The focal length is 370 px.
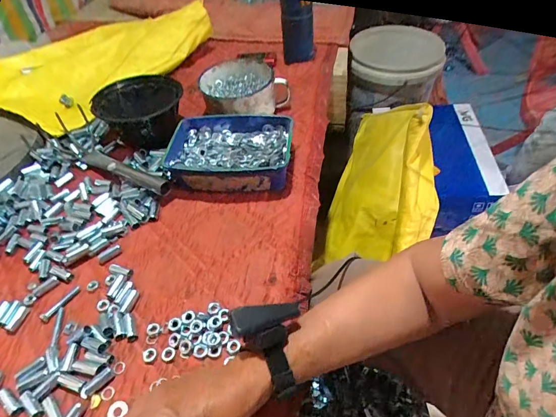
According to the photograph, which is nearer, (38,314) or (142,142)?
(38,314)

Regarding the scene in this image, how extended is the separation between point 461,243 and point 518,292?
6.2 centimetres

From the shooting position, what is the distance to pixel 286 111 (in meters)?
0.763

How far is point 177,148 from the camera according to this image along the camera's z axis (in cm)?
63.0

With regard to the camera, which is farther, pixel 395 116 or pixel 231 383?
pixel 395 116

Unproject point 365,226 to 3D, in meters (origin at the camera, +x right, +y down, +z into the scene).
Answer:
(0.219, 0.046, 0.921)

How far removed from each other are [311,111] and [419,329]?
0.480m

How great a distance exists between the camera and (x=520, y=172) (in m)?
1.026

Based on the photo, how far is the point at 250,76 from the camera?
0.751 meters

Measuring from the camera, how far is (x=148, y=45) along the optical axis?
0.913 m

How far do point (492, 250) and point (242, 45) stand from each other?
908mm

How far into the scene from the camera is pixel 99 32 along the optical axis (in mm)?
1010

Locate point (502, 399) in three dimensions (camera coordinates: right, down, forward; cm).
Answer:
(21.7, 18.5, 35.7)

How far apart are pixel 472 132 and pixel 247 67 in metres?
0.792

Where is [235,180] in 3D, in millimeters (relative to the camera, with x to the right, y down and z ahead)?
(-67, -44, 582)

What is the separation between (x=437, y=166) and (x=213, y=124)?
0.606 meters

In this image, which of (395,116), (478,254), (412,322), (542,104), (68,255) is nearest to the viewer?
(478,254)

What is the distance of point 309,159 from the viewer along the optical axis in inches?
26.26

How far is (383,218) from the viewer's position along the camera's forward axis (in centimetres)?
88.8

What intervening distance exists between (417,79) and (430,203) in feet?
1.735

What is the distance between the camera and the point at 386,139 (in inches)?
41.26

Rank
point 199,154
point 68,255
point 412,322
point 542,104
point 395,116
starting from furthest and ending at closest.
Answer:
point 542,104
point 395,116
point 199,154
point 68,255
point 412,322

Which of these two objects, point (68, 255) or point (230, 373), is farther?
point (68, 255)
